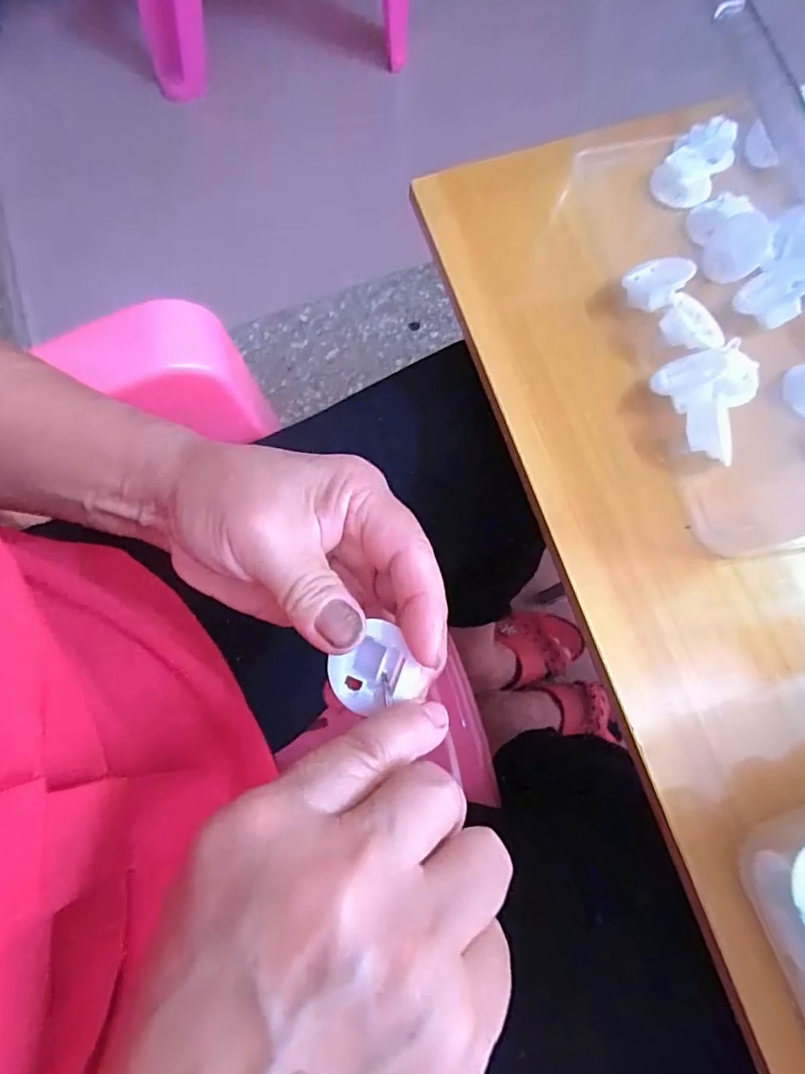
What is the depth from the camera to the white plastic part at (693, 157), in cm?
30.9
